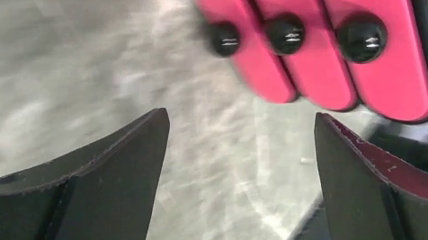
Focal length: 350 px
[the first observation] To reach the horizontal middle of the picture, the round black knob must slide left.
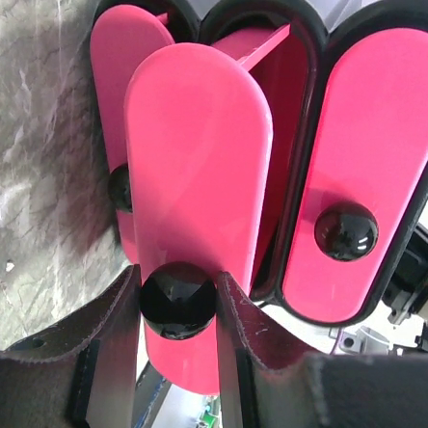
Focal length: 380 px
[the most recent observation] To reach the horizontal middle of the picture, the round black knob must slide left.
